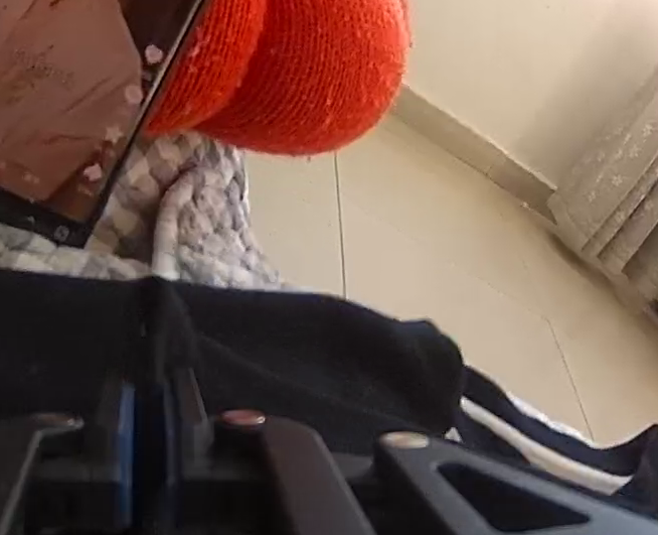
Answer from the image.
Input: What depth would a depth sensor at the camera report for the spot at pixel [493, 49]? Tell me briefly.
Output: 213.1 centimetres, roughly.
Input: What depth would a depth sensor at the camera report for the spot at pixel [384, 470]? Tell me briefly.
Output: 9.4 centimetres, roughly.
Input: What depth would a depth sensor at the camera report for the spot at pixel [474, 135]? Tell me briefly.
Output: 222.5 centimetres, roughly.
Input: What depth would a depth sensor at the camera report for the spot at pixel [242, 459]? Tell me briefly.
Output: 10.0 centimetres, roughly.
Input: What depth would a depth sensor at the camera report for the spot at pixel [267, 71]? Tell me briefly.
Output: 28.8 centimetres, roughly.
